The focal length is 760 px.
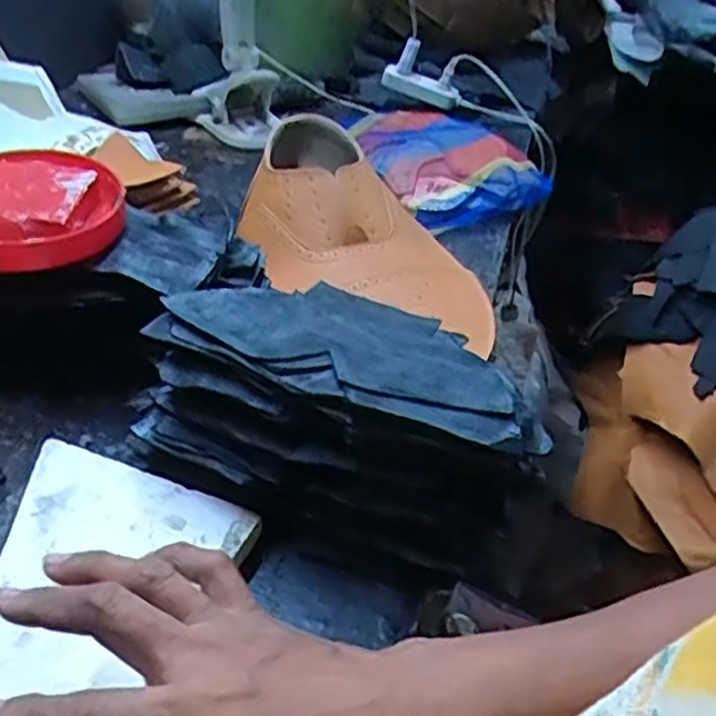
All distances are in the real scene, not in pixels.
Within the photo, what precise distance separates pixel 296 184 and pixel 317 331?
246mm

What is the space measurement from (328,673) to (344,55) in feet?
2.94

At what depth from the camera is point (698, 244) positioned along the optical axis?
3.384ft

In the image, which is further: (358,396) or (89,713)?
(358,396)

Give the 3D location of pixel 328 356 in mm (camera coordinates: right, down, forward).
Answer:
(-15, -1, 391)

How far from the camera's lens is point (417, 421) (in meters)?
0.35

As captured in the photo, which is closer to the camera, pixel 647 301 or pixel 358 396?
pixel 358 396

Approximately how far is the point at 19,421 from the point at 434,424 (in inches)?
11.60

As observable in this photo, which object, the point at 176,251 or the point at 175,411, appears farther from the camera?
the point at 176,251

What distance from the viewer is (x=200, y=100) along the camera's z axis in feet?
2.89

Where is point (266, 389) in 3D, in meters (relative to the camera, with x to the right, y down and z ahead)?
(-0.046, 0.016, 0.380)

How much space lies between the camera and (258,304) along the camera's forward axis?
1.411ft

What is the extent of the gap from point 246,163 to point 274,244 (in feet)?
0.77

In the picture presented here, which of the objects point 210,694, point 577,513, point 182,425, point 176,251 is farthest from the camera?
point 577,513

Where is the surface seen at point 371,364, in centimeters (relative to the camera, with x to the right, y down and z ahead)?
(0.7, 0.3, 38.9)

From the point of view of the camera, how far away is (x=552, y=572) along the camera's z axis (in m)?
1.26

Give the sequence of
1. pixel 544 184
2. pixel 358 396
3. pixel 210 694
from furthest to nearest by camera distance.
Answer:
pixel 544 184, pixel 358 396, pixel 210 694

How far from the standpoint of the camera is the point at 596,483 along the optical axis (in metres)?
1.02

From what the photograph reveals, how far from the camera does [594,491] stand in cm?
102.6

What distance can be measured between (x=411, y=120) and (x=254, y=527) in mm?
571

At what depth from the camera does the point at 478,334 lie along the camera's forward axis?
0.61m

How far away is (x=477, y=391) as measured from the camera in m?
0.37

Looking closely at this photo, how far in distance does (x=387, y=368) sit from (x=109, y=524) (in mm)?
171
